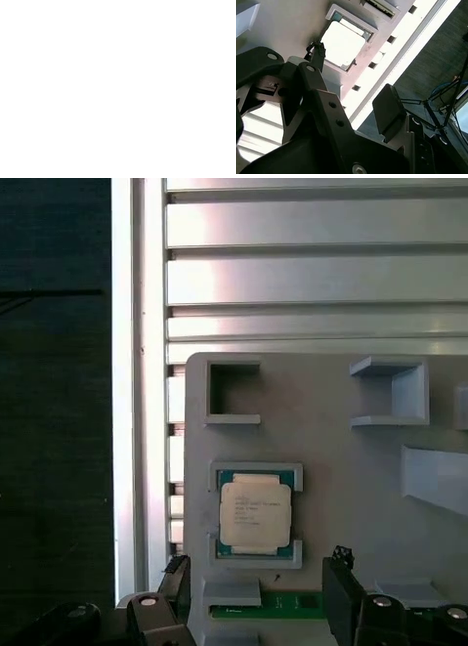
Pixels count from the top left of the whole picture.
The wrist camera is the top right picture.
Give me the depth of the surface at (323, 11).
Around 21.8 cm.
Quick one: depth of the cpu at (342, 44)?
Roughly 22.3 cm from the viewpoint.
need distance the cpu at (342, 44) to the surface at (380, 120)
11.2 cm or so.
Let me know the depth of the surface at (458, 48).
Roughly 117.6 cm from the viewpoint.
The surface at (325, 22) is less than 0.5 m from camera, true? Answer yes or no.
yes
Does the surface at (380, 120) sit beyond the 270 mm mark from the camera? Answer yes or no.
no
